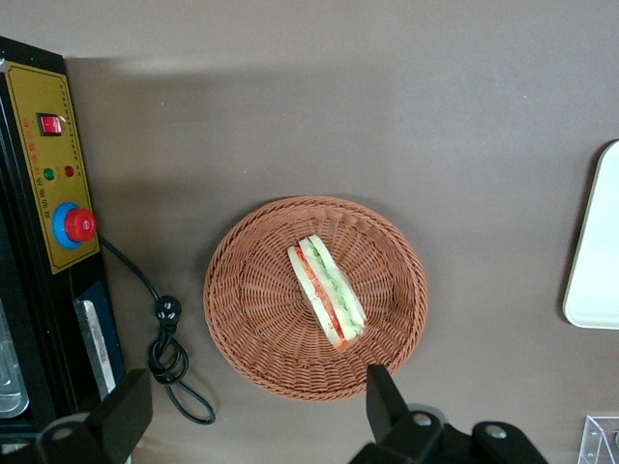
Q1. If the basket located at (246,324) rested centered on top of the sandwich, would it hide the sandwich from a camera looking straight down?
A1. yes

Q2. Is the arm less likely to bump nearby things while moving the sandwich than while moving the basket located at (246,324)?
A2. yes

